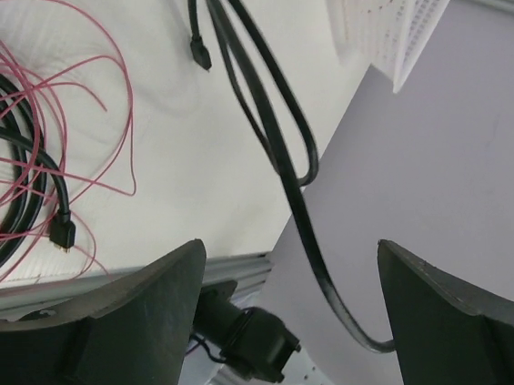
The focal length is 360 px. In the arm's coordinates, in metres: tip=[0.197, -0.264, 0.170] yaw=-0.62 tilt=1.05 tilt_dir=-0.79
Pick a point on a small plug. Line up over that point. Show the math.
Small plug: pixel (201, 55)
Going straight down, the gripper lands at: (36, 111)
Error right in the image ≈ 0.123 m
Error up in the image ≈ -0.043 m, after correcting for the viewing angle (in raw pixels, the point is above the landing spot)
Image right, in the arm's axes = (cos(yaw), sin(yaw)) = (cos(-0.62), sin(-0.62)) = (0.814, -0.581)
Image up, in the arm's axes = (-sin(yaw), cos(yaw)) = (0.581, 0.814)
Move = error right × image right + error up × image up = 0.123 × (0.814, -0.581) + (-0.043) × (0.581, 0.814) = (0.075, -0.106) m
Target = tip + move = (0.197, -0.264) + (0.075, -0.106) = (0.272, -0.370) m
Length of the move = √(0.075² + (-0.106)²) = 0.130 m
Lined up before the move (within 0.02 m)? 0.130 ≥ 0.02, so no
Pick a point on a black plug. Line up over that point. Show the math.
Black plug: pixel (61, 228)
Going straight down, the gripper lands at: (36, 111)
Error right in the image ≈ -0.038 m, after correcting for the viewing angle (in raw pixels, the point is right of the landing spot)
Error up in the image ≈ -0.073 m
Image right, in the arm's axes = (cos(yaw), sin(yaw)) = (cos(-0.62), sin(-0.62)) = (0.814, -0.581)
Image up, in the arm's axes = (-sin(yaw), cos(yaw)) = (0.581, 0.814)
Move = error right × image right + error up × image up = -0.038 × (0.814, -0.581) + (-0.073) × (0.581, 0.814) = (-0.073, -0.037) m
Target = tip + move = (0.197, -0.264) + (-0.073, -0.037) = (0.124, -0.301) m
Length of the move = √((-0.073)² + (-0.037)²) = 0.082 m
Lined up before the move (within 0.02 m)? 0.082 ≥ 0.02, so no
